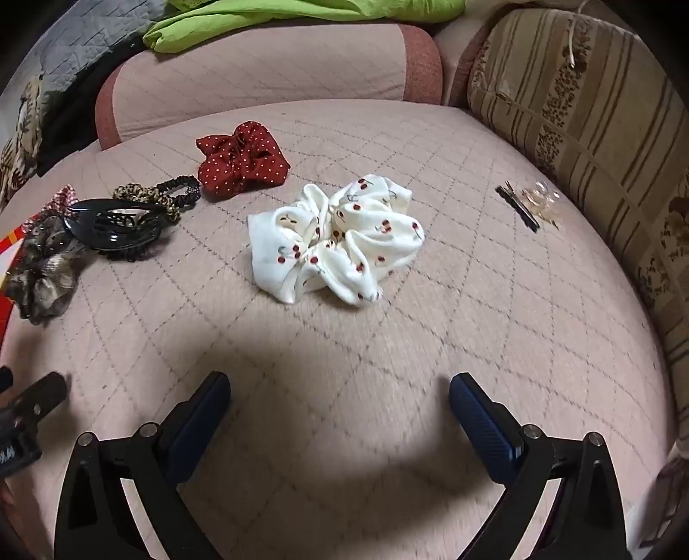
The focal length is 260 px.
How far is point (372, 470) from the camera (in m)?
0.089
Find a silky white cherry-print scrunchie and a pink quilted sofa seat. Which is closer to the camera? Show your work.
Silky white cherry-print scrunchie: at (343, 241), depth ~ 12.3 cm
Pink quilted sofa seat: at (338, 452), depth ~ 9.3 cm
Depths: 9.3 < 12.3
Answer: pink quilted sofa seat
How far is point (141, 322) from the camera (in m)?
0.127
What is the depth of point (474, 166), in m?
0.220
